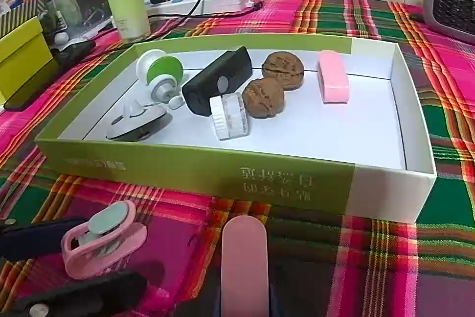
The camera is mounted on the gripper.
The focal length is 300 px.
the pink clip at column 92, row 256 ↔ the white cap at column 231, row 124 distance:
0.11 meters
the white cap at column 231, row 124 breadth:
0.02 meters
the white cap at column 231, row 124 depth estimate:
0.17 meters
